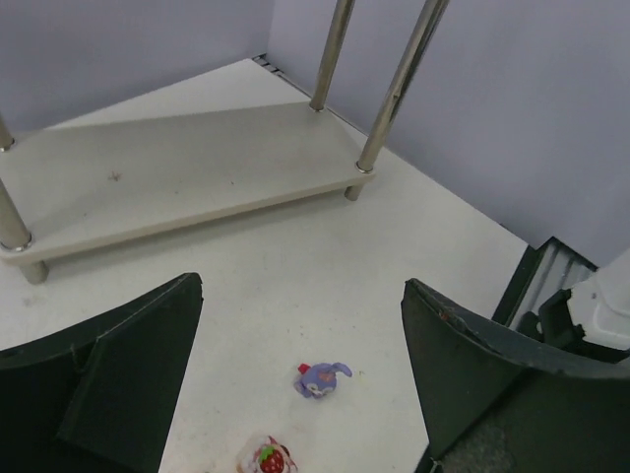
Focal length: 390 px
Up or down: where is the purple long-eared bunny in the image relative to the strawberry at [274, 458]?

up

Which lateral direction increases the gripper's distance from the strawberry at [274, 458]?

right

